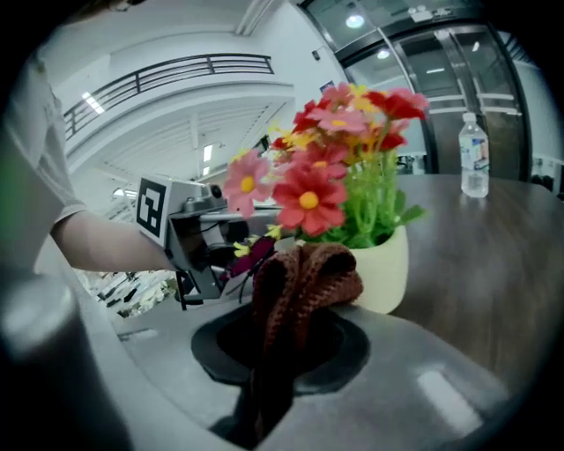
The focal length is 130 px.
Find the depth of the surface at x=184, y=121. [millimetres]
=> 1839 millimetres.
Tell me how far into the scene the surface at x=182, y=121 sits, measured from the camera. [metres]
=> 1.832 metres.
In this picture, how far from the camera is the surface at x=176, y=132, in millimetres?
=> 2019 millimetres.
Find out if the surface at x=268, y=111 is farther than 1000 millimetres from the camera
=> Yes.
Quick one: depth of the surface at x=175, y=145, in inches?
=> 95.7 inches.
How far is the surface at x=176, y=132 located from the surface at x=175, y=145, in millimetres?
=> 551 millimetres.
